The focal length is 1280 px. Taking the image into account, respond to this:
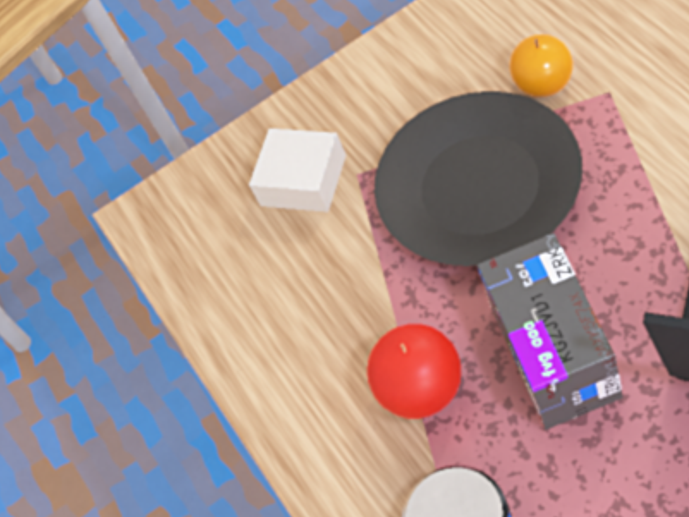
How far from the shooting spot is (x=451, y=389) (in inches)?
41.57

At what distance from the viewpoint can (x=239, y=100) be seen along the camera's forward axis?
85.53 inches

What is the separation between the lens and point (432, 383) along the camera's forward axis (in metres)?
1.04

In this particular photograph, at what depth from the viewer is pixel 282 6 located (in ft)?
7.43

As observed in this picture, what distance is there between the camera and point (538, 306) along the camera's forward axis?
1030mm

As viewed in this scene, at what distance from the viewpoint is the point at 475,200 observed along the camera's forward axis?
3.911 feet

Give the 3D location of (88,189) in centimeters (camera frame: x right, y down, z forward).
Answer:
(-42.5, -11.5, 215.3)

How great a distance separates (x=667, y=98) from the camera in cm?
120.1

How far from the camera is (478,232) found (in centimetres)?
117.3

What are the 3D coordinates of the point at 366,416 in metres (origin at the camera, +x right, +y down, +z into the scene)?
(0.019, 0.136, 1.111)

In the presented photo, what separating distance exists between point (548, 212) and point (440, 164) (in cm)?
12.6

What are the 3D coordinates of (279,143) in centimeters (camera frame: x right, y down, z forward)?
(-6.3, -11.2, 124.3)

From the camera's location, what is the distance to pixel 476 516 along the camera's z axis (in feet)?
3.29
